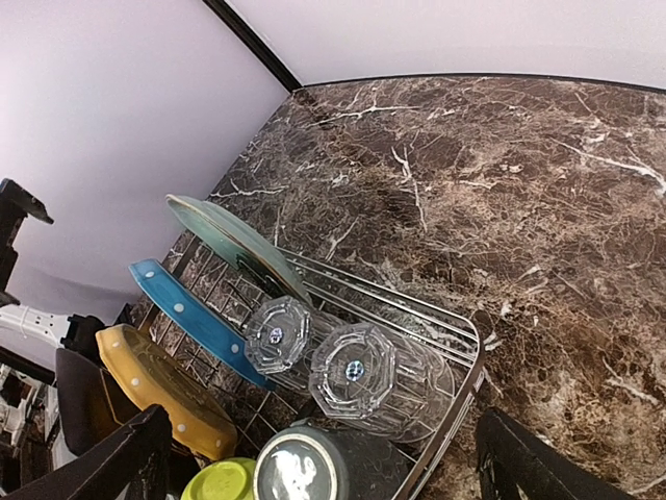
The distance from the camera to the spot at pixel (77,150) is 63.5 centimetres.
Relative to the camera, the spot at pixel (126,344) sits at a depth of 28.8 centimetres.
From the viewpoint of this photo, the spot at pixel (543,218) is 30.3 centimetres away.
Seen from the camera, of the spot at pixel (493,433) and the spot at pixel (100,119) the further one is the spot at pixel (100,119).
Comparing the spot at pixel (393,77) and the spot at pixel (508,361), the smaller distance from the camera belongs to the spot at pixel (508,361).
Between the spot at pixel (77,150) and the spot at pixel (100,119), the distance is 8.6 centimetres.
